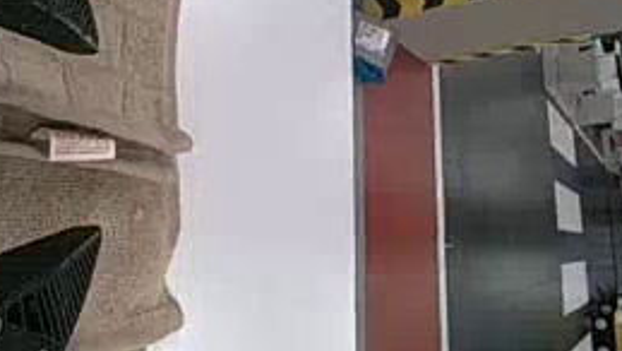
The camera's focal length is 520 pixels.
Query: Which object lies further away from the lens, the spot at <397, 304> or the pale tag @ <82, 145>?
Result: the spot at <397, 304>
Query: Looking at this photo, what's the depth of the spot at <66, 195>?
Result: 8.6 in
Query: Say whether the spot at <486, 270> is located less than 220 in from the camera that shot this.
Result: yes
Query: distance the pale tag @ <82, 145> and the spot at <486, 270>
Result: 147.3 in
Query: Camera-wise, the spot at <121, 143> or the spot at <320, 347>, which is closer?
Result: the spot at <121, 143>
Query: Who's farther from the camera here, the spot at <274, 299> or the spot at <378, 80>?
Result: the spot at <378, 80>
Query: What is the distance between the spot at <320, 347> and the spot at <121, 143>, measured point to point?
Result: 9.1 in
